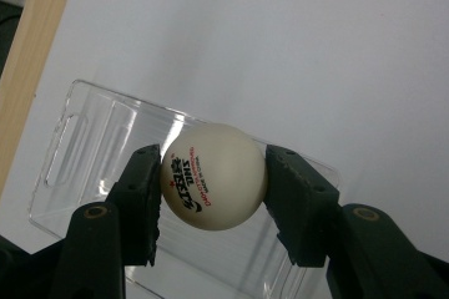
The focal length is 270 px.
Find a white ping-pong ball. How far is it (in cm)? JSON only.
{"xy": [212, 170], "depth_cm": 8.0}
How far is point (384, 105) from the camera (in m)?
0.266
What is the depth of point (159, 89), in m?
0.334
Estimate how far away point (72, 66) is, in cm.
37.0
